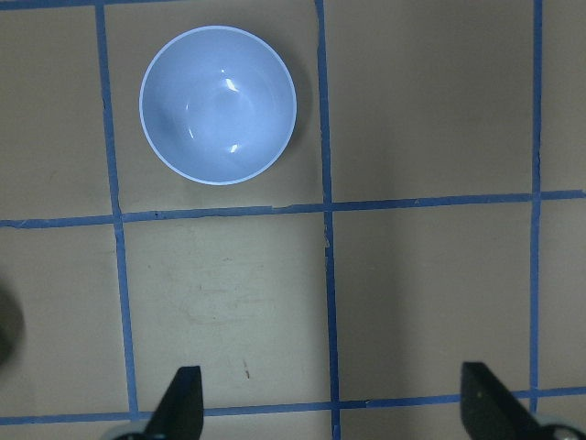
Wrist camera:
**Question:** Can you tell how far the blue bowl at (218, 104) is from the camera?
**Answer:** The estimated depth of the blue bowl at (218, 104) from the camera is 0.464m.

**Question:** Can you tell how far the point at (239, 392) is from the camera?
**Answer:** The estimated depth of the point at (239, 392) from the camera is 0.510m.

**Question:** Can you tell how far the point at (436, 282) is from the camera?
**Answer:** The estimated depth of the point at (436, 282) from the camera is 0.498m.

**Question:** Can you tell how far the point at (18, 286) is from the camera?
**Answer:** The estimated depth of the point at (18, 286) from the camera is 0.494m.

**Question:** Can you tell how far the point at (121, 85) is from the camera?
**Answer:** The estimated depth of the point at (121, 85) from the camera is 0.472m.

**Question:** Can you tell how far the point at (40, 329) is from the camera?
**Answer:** The estimated depth of the point at (40, 329) from the camera is 0.499m.

